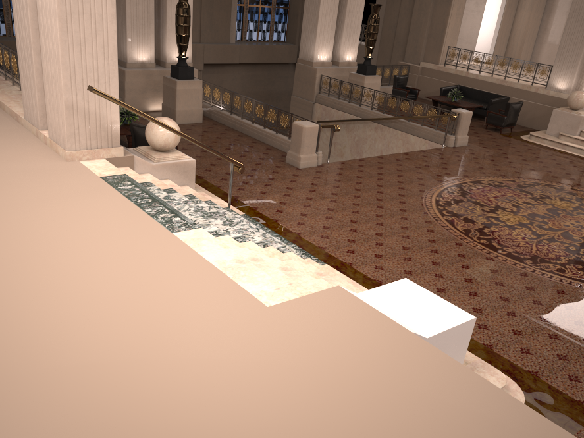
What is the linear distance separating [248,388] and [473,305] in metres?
4.16

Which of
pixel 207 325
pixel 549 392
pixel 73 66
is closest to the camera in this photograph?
pixel 207 325

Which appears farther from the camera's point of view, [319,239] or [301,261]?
[319,239]

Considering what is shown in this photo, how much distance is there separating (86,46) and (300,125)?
16.2ft

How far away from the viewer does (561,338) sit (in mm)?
6436

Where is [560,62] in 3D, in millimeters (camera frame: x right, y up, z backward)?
(7382, 4252, -16685)

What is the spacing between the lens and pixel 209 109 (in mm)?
14432

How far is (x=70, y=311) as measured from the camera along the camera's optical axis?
4.14m

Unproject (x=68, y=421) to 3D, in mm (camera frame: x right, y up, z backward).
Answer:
(-1249, -1127, -3109)

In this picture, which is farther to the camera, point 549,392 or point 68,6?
point 68,6

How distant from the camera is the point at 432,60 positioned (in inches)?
795

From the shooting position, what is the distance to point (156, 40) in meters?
14.9

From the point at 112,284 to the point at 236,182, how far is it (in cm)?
580

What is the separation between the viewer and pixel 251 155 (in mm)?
11827

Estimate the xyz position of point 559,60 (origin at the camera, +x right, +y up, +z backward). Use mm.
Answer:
(7360, 4304, -16681)

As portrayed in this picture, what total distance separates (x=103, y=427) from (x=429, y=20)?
762 inches

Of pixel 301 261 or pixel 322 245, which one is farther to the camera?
pixel 322 245

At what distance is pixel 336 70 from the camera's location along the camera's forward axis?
17828 millimetres

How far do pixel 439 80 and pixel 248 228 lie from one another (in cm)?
1434

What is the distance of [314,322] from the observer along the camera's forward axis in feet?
14.3

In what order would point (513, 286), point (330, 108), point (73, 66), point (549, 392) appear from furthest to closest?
1. point (330, 108)
2. point (513, 286)
3. point (73, 66)
4. point (549, 392)

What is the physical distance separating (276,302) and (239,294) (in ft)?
1.03

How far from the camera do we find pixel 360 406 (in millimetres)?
3504
